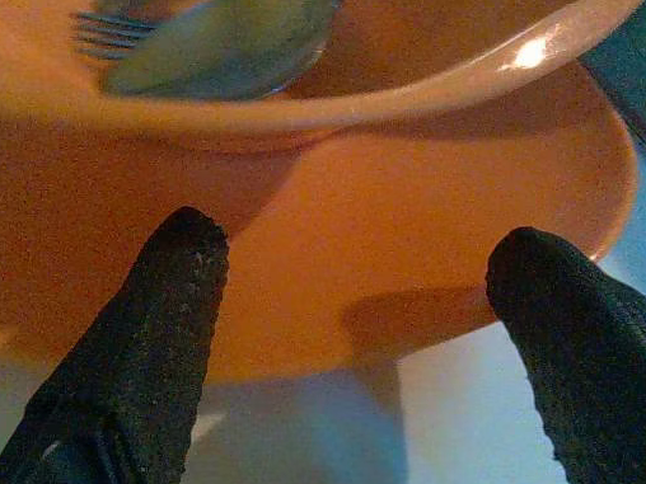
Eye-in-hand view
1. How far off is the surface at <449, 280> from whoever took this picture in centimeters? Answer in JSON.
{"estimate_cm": 11.2}
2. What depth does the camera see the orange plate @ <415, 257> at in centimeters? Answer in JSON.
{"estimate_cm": 12.0}
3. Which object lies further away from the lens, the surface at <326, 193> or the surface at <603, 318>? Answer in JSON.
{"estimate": "surface at <326, 193>"}
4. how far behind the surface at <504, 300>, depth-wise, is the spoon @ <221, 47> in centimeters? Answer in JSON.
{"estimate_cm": 2.4}
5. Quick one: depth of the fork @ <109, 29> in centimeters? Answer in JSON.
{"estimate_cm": 13.7}
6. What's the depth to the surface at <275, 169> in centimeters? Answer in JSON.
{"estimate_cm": 14.0}
